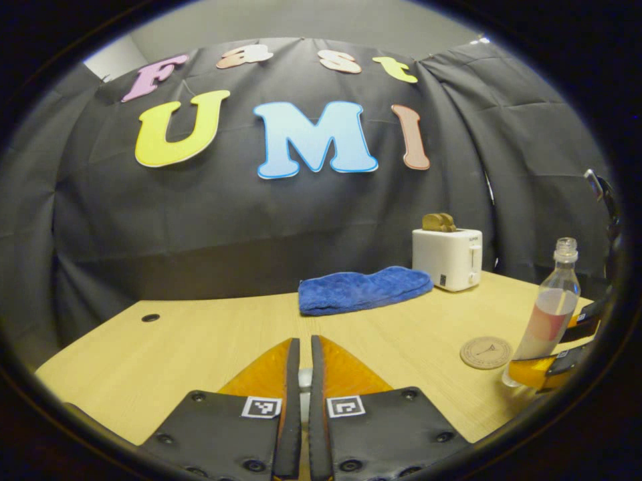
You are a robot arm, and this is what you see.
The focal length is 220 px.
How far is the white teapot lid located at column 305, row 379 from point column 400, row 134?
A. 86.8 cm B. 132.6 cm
A.
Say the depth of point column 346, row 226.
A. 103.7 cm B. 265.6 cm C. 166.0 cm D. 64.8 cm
D.
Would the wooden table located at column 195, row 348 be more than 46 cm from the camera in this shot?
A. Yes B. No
B.
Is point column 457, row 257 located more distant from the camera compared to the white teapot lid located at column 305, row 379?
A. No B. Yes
B.
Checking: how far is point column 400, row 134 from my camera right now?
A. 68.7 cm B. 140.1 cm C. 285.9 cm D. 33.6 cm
A.
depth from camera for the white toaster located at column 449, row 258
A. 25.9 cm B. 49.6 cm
B.
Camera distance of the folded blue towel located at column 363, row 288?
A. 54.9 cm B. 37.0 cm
A.
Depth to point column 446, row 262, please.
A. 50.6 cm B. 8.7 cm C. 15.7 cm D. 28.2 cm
A.
